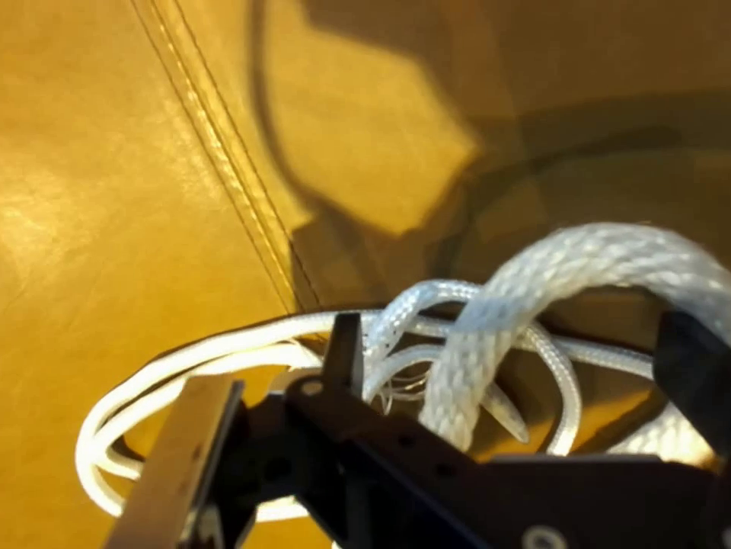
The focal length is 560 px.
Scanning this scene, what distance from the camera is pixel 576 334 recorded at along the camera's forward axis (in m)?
0.176

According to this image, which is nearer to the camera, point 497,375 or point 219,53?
point 219,53

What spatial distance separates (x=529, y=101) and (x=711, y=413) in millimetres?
92

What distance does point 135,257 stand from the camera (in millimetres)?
194

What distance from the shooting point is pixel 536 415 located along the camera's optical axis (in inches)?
7.52

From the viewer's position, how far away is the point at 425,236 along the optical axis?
172mm

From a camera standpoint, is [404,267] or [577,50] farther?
[404,267]

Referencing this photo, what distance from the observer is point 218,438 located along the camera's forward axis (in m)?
0.101

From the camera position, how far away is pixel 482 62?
0.491ft

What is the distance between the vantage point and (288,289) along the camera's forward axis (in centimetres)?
18.8

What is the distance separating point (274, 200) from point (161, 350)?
0.073 meters

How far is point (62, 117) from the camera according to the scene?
181 millimetres

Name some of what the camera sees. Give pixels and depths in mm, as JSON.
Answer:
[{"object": "chair", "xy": [41, 229], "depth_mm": 197}]

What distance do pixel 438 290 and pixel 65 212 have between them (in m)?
0.125

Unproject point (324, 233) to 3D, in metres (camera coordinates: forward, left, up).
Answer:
(0.178, 0.013, 0.013)

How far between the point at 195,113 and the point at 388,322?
8.6 cm

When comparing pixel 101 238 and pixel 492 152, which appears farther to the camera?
pixel 101 238

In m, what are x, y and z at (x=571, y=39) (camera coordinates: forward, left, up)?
(0.143, -0.054, 0.062)
